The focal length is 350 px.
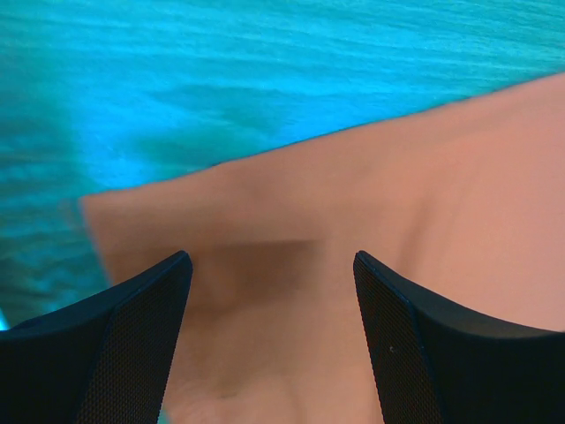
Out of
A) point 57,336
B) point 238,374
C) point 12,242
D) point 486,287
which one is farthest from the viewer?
point 486,287

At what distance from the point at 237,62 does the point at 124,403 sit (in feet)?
0.436

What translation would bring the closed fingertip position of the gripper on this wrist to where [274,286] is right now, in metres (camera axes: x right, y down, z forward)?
(0.000, 0.018, 0.021)

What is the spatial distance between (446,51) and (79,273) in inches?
8.03

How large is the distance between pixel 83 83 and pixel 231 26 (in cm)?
6.5

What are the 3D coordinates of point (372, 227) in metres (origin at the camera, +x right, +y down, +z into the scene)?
(0.045, 0.005, 0.179)

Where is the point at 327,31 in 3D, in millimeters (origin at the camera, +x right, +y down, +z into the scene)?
(20, -86, 158)

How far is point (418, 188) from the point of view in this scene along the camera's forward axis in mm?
182

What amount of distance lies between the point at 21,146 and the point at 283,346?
146mm

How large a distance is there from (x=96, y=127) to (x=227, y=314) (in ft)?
0.329

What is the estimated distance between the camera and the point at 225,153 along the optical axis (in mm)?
155

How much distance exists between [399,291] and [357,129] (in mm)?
97

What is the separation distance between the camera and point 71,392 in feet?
0.222

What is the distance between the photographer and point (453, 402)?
0.066 metres

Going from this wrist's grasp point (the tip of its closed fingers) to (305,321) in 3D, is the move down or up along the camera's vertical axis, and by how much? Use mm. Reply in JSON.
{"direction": "down", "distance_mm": 37}

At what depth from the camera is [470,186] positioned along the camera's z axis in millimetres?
190

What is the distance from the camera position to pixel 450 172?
186 mm

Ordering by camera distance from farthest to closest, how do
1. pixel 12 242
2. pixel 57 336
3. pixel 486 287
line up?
pixel 486 287, pixel 12 242, pixel 57 336

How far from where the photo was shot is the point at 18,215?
138 millimetres

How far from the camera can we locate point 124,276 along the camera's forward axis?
0.152m

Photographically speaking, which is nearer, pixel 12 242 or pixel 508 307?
pixel 12 242

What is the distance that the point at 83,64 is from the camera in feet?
0.446

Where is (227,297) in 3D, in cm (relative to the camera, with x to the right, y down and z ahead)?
(-2.8, 3.8, 16.5)

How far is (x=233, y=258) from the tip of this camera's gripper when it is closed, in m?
0.023

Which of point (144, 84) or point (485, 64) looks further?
point (485, 64)

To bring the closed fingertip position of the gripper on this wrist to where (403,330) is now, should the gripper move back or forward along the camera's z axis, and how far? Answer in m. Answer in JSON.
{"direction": "back", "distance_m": 0.060}

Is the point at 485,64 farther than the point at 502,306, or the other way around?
the point at 502,306
